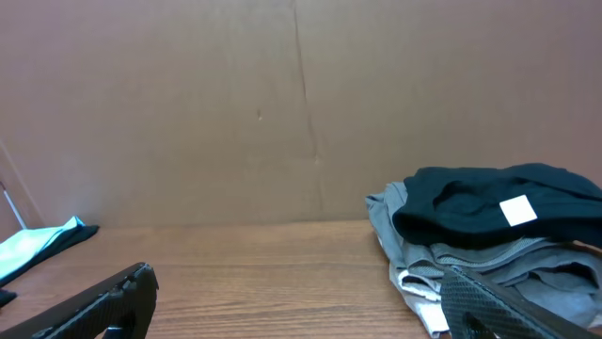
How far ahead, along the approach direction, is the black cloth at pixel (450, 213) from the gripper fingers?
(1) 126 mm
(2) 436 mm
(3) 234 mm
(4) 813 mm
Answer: 3
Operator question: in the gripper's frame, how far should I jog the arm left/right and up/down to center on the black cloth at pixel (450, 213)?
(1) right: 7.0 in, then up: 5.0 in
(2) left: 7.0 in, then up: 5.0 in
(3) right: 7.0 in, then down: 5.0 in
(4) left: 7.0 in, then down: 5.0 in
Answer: 3
